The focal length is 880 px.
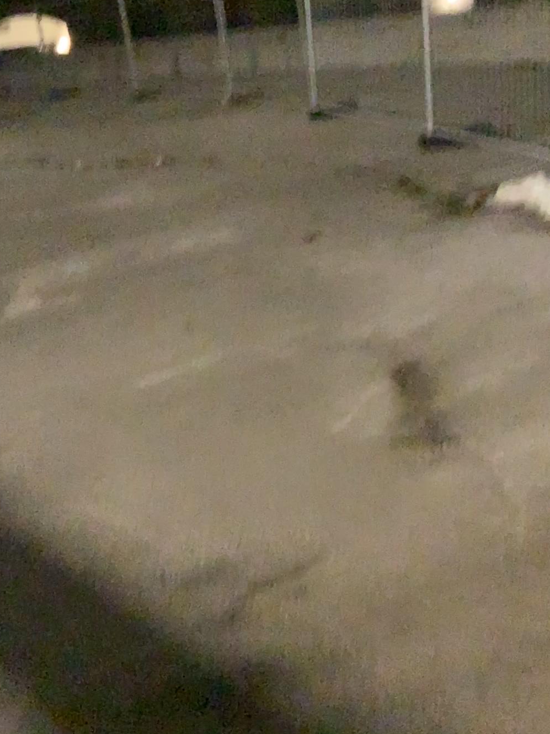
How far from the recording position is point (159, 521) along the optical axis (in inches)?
101

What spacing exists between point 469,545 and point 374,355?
4.21 ft

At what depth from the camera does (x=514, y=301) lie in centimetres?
387

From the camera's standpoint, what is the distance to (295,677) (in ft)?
6.40

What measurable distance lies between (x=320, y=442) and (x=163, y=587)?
0.82 m

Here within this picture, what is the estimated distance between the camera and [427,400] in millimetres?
3069

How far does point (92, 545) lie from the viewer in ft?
8.15

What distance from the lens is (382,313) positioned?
3922 mm

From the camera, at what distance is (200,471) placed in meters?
2.80

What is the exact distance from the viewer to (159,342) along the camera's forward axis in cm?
393

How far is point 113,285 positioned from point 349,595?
3.14 m

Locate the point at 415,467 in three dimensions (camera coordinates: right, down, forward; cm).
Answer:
(43, 31, 269)

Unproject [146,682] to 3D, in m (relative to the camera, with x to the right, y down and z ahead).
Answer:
(-0.29, 0.71, 1.98)

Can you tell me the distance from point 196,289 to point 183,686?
2922 millimetres

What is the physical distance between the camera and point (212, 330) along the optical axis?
3995 mm

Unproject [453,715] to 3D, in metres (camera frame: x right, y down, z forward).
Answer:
(0.37, 0.72, 1.81)
